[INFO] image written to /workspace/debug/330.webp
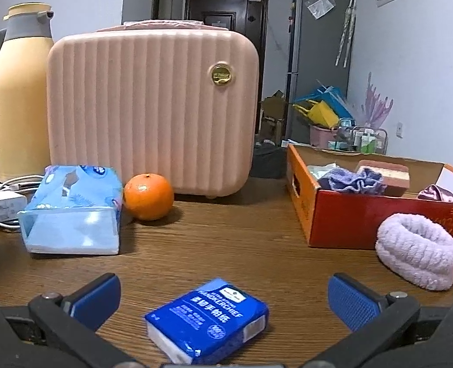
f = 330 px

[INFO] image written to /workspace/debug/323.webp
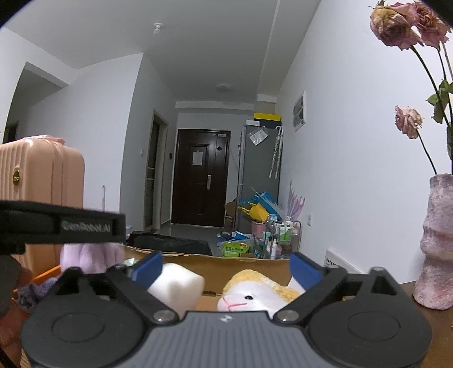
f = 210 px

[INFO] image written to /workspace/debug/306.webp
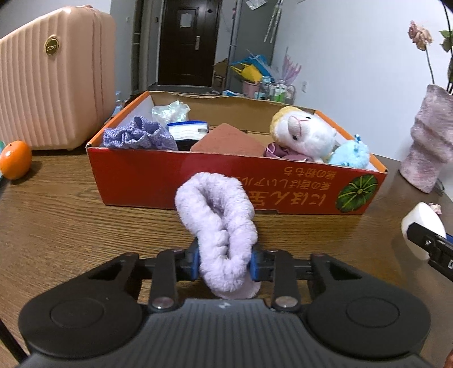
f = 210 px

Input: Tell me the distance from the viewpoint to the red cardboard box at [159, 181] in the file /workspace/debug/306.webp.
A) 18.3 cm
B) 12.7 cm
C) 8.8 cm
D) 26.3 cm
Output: A) 18.3 cm
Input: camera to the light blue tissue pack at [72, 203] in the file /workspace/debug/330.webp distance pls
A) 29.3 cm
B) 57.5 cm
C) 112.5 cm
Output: A) 29.3 cm
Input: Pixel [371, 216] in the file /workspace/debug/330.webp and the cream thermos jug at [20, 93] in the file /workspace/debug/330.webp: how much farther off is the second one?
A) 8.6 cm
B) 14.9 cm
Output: A) 8.6 cm
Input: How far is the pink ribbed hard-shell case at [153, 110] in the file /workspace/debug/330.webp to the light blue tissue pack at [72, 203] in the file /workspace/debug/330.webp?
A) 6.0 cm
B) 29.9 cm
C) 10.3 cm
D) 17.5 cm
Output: D) 17.5 cm
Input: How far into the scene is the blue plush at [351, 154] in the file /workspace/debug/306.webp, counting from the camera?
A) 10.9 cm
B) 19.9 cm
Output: B) 19.9 cm
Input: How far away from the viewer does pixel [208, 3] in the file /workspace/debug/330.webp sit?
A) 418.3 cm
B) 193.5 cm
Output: A) 418.3 cm
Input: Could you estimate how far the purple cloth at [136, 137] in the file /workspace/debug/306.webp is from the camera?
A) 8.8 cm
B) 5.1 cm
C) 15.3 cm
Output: C) 15.3 cm
